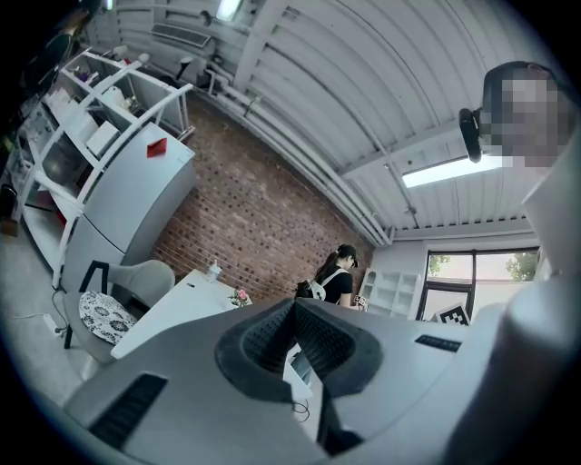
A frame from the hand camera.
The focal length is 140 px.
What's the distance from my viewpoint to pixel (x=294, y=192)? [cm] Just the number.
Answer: 198
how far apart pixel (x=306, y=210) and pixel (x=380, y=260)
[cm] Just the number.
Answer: 216
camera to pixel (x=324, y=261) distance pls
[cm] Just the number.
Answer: 219
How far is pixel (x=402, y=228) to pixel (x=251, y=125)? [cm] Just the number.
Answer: 347
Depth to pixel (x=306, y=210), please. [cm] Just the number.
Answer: 207
